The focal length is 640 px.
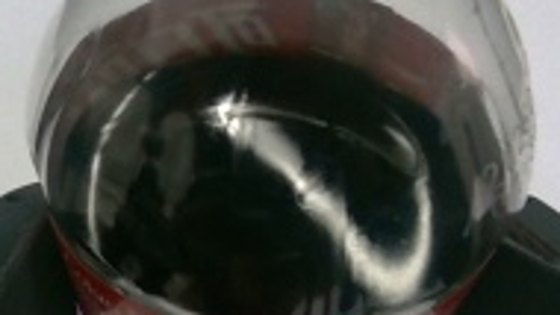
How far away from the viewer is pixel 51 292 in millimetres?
87

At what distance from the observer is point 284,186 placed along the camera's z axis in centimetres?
7.5

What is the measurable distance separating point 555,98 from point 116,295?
0.232 metres

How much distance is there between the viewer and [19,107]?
0.237 m

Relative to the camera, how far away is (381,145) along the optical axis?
3.11 inches

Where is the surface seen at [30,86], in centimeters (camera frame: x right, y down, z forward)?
(-9.7, -2.8, 24.1)

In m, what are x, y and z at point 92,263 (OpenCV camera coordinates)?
(-0.023, 0.013, 0.075)

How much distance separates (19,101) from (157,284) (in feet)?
0.631

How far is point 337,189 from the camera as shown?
76mm

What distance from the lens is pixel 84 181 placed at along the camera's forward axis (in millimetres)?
78

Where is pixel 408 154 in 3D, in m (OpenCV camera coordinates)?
(0.015, 0.000, 0.080)

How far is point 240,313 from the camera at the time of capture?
7.1 cm

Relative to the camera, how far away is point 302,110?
79 mm

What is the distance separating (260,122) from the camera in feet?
0.253

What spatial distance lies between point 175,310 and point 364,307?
21mm

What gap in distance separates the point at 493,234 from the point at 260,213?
3.3 cm

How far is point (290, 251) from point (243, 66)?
0.078 feet
